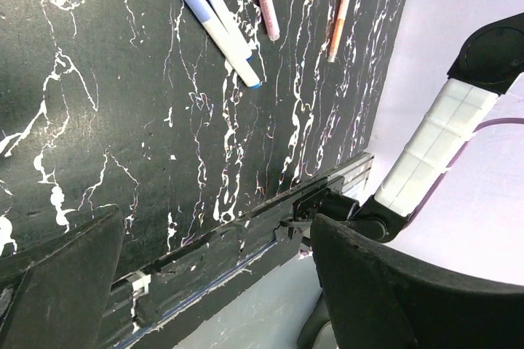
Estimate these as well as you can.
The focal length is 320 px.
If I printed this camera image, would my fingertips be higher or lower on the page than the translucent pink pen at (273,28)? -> Lower
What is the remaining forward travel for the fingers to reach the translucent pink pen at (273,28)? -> About 22.2 centimeters
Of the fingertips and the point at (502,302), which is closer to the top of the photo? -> The fingertips
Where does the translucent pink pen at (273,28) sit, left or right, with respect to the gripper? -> Right
